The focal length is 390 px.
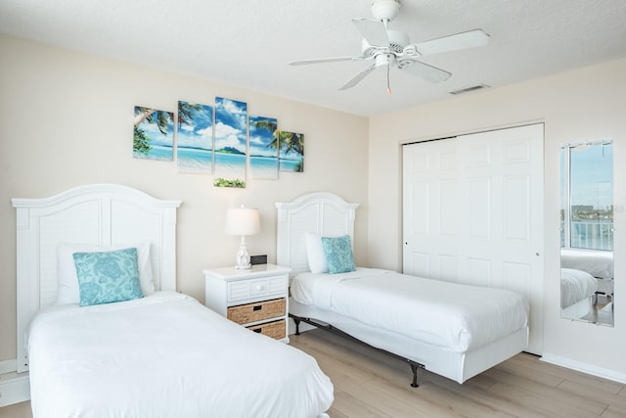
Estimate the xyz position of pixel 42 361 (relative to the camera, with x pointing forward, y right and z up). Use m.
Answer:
(1.84, -1.28, -0.72)

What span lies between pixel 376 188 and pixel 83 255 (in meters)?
3.45

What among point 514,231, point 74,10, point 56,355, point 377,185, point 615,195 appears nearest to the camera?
point 56,355

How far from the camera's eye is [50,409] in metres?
1.47

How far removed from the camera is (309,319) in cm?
400

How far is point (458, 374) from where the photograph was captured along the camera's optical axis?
2.69m

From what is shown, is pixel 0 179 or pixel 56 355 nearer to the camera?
pixel 56 355

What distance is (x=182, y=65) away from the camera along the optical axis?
10.9 feet

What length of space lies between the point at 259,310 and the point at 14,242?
6.37 ft

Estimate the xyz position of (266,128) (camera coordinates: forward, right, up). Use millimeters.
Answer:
(4121, -495, 854)

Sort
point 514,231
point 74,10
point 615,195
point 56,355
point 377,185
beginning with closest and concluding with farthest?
point 56,355, point 74,10, point 615,195, point 514,231, point 377,185

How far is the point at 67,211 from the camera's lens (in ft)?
9.61

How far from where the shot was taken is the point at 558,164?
3514mm

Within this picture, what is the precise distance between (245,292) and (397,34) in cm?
239

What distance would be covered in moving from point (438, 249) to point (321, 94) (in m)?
2.21

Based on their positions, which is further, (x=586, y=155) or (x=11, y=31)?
(x=586, y=155)

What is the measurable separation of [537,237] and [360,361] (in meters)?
2.03

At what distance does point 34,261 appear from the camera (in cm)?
280

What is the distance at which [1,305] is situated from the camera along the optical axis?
2.73 metres

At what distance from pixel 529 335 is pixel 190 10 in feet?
12.9

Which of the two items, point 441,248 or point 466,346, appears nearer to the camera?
point 466,346

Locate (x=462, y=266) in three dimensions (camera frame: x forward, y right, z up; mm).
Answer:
(4238, 1633, -632)

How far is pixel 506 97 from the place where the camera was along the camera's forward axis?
3.84 m
